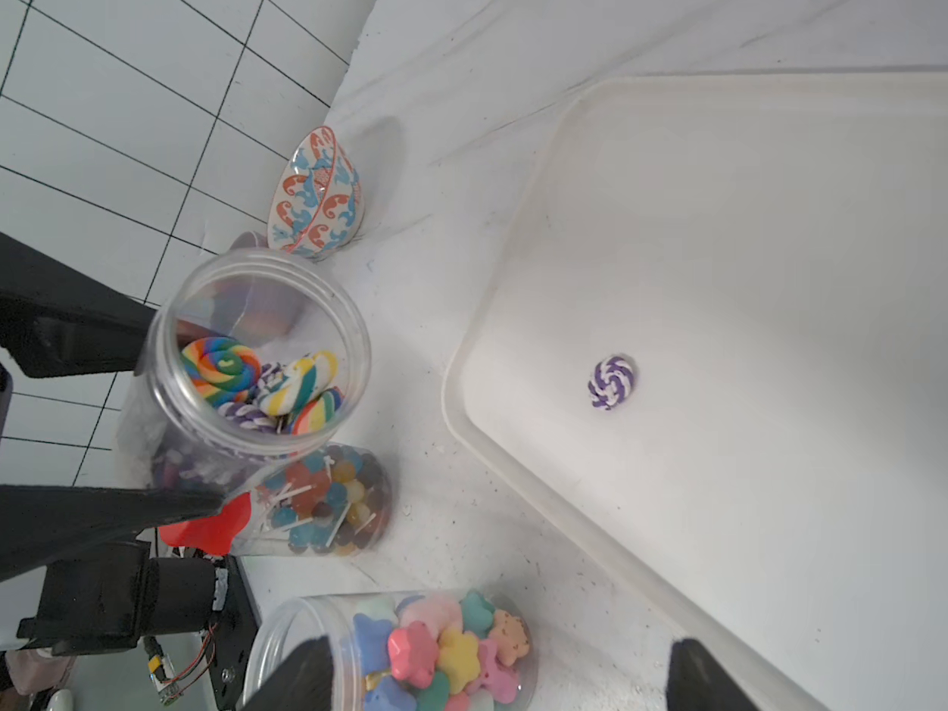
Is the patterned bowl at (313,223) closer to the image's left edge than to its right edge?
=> yes
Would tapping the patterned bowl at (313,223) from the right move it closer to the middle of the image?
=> no
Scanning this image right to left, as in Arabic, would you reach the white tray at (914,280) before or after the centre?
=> before
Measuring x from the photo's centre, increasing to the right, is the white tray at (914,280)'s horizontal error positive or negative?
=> positive
